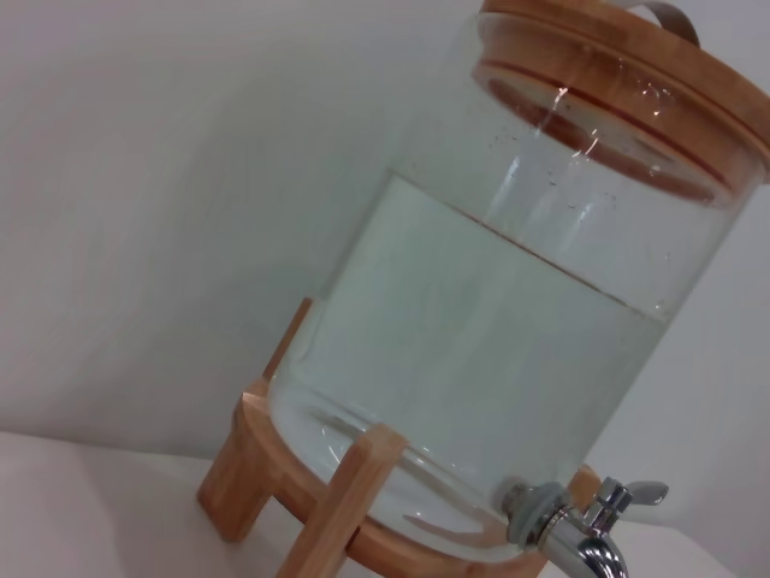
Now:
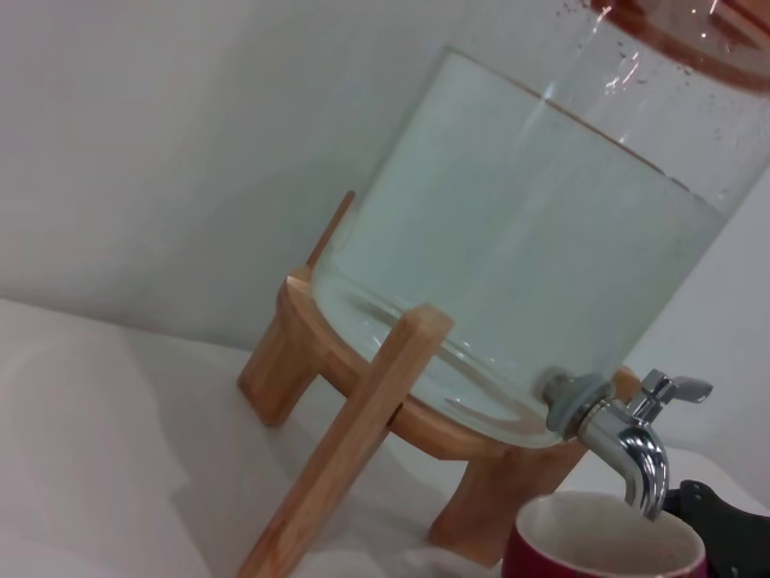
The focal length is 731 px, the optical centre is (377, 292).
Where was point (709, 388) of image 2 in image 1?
[664, 489]
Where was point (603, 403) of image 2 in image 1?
[561, 514]
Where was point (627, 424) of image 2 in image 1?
[585, 534]
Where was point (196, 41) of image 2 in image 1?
[150, 164]
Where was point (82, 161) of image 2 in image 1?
[36, 283]
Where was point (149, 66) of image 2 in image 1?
[104, 190]
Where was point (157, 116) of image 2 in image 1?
[112, 235]
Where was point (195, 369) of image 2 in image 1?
[154, 485]
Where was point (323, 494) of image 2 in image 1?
out of view
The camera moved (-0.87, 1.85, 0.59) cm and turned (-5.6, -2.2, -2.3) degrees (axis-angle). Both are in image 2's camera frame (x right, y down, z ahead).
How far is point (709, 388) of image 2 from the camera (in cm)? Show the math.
Same point in image 1: (664, 489)
Lens distortion: small
Without the rotation = (664, 489) rotated by (5.6, 2.2, 2.3) degrees = (683, 428)
Parallax in y = 428 − 388 = 40 px
Pixels from centre = 428 − 292 = 136 px
Depth = (focal length × move down − pixels from centre × move ahead) / parallax = (731 × 1.85 − 136 × 0.59) / 40 = (1352.35 − 80.24) / 40 = 1272.11 / 40 = 31.8 cm
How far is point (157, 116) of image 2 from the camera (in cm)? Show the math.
Same point in image 1: (112, 235)
Lens distortion: small
Without the rotation = (112, 235) rotated by (5.6, 2.2, 2.3) degrees = (144, 153)
Parallax in y = 153 − 116 = 37 px
Pixels from centre = 153 − 292 = -139 px
Depth = (focal length × move down − pixels from centre × move ahead) / parallax = (731 × 1.85 − (-139) × 0.59) / 37 = (1352.35 − (-82.01)) / 37 = 1434.36 / 37 = 38.8 cm
